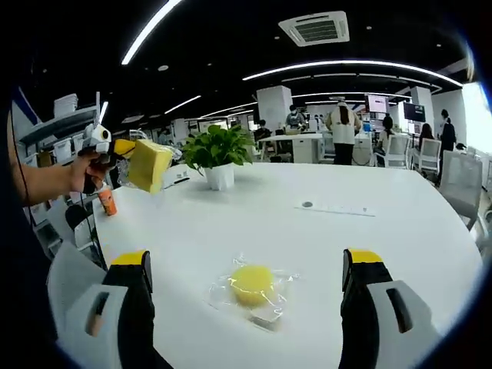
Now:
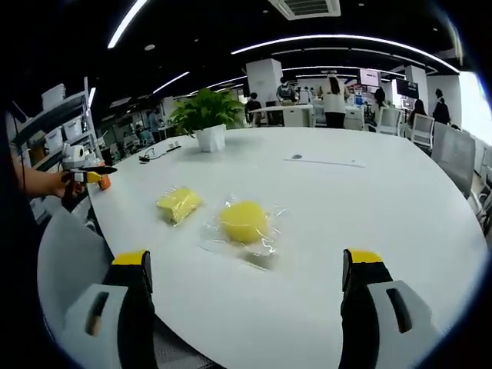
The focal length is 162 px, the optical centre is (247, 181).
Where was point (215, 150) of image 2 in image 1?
[224, 188]
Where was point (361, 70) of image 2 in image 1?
[369, 96]
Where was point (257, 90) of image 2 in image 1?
[267, 117]
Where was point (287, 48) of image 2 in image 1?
[296, 74]
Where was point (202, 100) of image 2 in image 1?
[213, 136]
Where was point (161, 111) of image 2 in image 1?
[171, 132]
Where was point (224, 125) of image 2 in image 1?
[233, 164]
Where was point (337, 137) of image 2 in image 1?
[347, 178]
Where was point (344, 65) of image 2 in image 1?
[352, 91]
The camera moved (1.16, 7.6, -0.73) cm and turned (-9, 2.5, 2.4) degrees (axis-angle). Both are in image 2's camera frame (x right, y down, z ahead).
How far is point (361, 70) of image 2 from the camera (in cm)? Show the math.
Same point in image 1: (369, 96)
Lens distortion: too large to triangulate
Depth ~ 189.1 cm
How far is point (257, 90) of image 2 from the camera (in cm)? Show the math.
Same point in image 1: (267, 117)
Lens distortion: too large to triangulate
Depth ~ 516.9 cm
